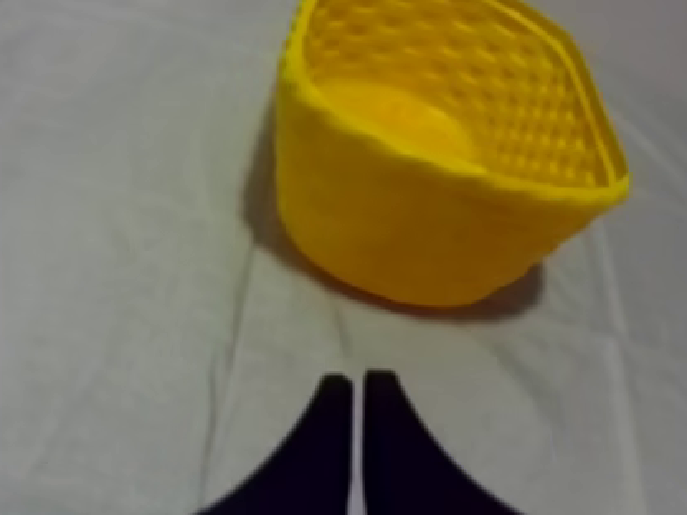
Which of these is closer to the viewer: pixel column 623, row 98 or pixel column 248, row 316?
Pixel column 248, row 316
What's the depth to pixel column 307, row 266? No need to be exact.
About 33cm
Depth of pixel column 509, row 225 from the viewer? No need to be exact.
About 26cm
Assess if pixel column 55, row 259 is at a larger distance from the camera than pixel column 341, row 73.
No
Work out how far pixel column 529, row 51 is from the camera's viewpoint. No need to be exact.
About 40cm
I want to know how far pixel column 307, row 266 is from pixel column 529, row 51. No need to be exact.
About 21cm
